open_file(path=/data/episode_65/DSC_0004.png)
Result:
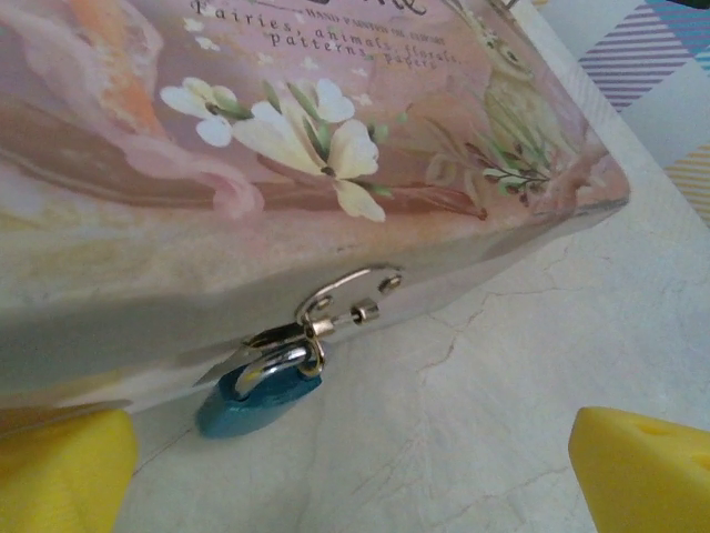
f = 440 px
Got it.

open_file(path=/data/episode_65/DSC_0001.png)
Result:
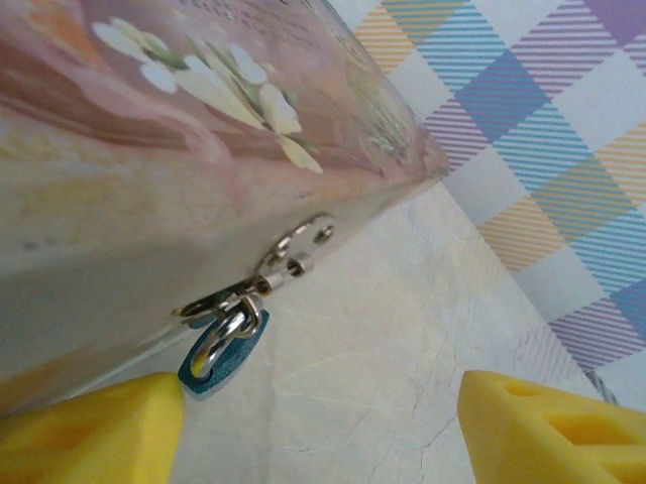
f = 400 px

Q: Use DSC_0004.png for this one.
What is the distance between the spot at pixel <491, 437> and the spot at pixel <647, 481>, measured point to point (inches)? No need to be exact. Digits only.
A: 4
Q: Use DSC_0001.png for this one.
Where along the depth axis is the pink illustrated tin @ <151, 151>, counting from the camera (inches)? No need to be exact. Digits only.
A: 2
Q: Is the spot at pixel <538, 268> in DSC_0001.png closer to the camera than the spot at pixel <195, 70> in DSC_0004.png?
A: No
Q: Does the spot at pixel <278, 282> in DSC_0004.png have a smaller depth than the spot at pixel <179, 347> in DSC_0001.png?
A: Yes
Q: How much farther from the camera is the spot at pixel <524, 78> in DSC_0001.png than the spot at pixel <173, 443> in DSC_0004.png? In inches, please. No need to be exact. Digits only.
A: 16
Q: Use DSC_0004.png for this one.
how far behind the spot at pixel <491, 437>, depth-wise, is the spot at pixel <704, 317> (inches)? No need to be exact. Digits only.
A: 7
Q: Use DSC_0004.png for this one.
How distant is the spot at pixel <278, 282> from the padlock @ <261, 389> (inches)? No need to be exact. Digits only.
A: 2
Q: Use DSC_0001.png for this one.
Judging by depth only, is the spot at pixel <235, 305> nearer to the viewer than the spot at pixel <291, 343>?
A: Yes
